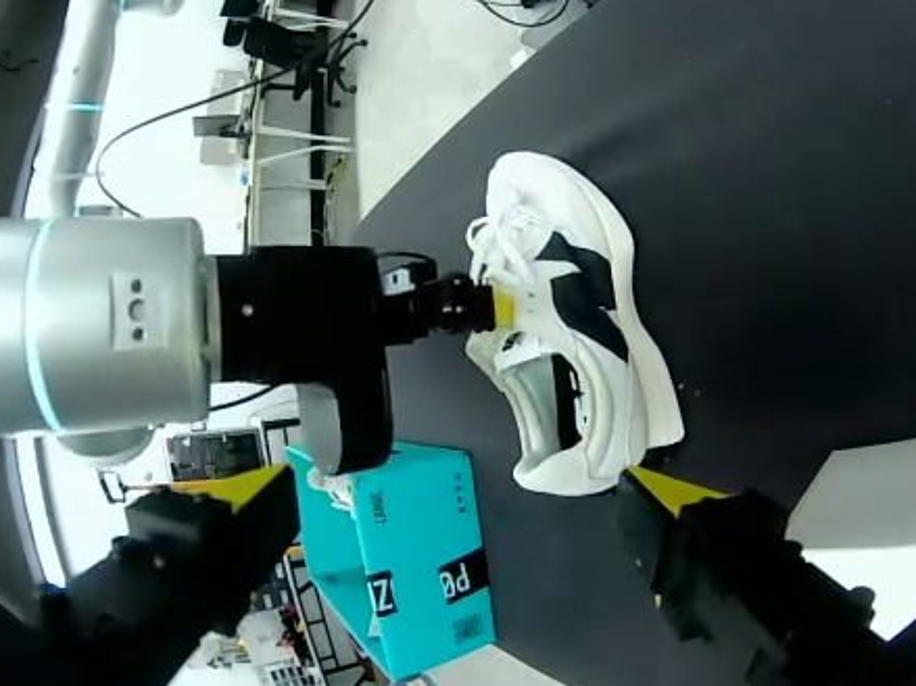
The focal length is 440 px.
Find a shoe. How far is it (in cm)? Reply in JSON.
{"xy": [553, 247], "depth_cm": 30.9}
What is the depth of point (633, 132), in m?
0.313
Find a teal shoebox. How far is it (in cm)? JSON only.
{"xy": [395, 564], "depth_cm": 44.0}
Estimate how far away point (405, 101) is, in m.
2.308
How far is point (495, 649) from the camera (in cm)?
176.7
